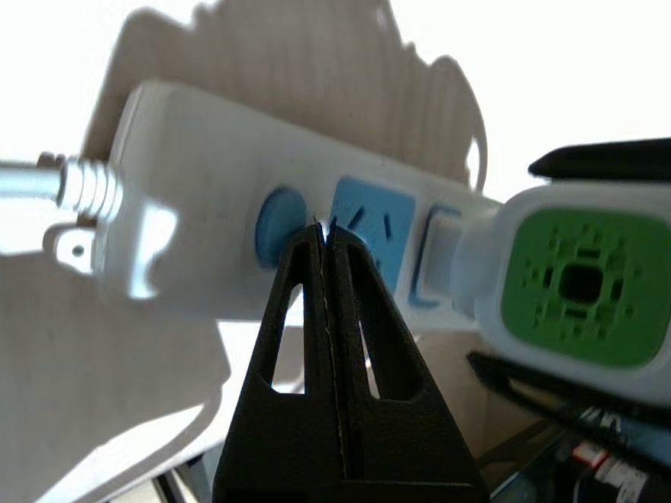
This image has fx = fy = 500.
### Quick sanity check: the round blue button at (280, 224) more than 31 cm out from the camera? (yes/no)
no

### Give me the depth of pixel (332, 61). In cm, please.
14.9 cm

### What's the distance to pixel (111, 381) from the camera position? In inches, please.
5.0 in

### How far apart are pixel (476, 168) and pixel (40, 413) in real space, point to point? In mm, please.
190 mm

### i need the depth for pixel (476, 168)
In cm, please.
22.5 cm

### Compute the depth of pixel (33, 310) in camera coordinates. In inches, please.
4.2 in

